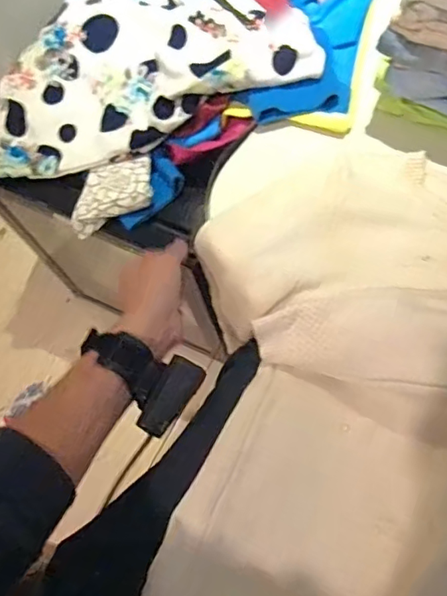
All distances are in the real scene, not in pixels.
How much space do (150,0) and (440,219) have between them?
20.03 inches

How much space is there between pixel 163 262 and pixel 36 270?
816mm

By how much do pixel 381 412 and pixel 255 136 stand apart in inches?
13.55

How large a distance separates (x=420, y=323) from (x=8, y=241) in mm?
1096

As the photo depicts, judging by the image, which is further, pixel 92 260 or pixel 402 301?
pixel 92 260

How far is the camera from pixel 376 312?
0.499 m

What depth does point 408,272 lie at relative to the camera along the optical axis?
20.07 inches

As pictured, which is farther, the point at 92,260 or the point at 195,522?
the point at 92,260

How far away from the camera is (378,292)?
50.5 centimetres

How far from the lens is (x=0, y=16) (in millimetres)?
1386

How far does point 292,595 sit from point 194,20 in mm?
664

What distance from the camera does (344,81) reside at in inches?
24.07

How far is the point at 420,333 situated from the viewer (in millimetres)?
488

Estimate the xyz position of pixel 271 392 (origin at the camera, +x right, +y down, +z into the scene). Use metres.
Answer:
(0.049, 0.095, 0.529)

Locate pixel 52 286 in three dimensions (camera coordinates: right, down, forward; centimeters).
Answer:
(-37.6, -2.7, 122.1)

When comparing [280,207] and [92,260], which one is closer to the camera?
[280,207]

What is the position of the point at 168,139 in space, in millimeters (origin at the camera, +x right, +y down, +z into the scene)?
(-68, -203, 686)

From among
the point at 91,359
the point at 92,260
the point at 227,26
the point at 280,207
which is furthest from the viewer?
the point at 92,260

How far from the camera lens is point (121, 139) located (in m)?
0.697

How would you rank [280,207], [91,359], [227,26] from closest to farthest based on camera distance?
[91,359], [280,207], [227,26]

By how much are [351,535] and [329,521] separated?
2.3cm

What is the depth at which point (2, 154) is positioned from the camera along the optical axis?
2.530ft

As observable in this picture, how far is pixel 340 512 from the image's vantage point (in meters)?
0.506
